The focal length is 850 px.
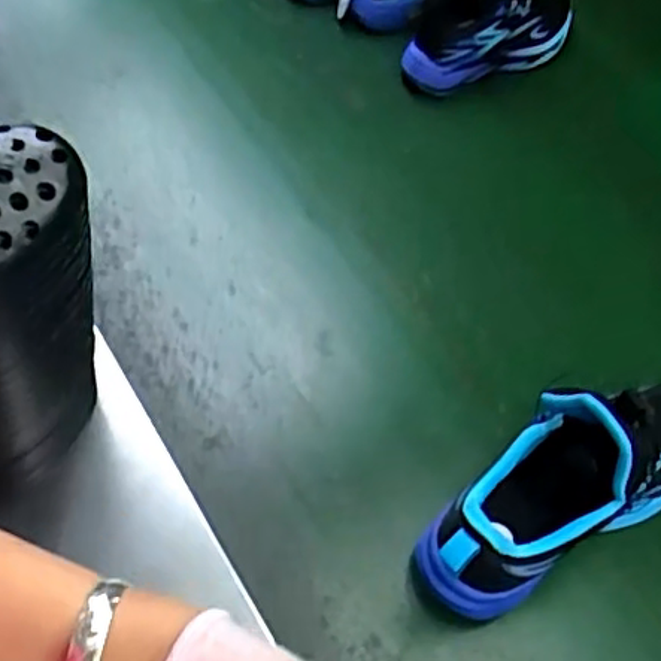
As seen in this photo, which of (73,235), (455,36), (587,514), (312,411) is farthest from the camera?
(455,36)

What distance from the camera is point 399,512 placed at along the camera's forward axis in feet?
2.260

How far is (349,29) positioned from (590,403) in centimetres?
57.7

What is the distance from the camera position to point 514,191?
0.846 m

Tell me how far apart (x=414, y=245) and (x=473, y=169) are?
11.8 centimetres

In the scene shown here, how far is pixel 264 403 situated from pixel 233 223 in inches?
7.58

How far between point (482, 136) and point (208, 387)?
38.6 cm

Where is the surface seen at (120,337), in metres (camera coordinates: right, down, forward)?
(-0.178, 0.006, 0.717)

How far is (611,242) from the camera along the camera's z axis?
32.78 inches

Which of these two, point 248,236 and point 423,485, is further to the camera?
point 248,236

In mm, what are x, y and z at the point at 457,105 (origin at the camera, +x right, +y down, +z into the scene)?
(123, -218, 891)

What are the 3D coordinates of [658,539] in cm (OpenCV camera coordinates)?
(24.2, 15.5, 63.5)

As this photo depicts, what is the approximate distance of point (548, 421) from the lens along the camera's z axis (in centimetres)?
57.3

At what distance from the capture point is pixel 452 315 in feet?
2.518

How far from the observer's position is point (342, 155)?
0.842 meters

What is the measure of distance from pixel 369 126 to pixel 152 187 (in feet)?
0.718

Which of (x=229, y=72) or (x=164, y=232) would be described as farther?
(x=229, y=72)

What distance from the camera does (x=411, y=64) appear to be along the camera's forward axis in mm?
895

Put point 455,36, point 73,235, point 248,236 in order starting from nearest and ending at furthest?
point 73,235 → point 248,236 → point 455,36

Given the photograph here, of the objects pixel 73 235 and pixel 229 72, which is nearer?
pixel 73 235

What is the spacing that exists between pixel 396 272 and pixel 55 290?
341 mm

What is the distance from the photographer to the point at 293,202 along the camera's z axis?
2.641 feet

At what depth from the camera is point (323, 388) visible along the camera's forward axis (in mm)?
702
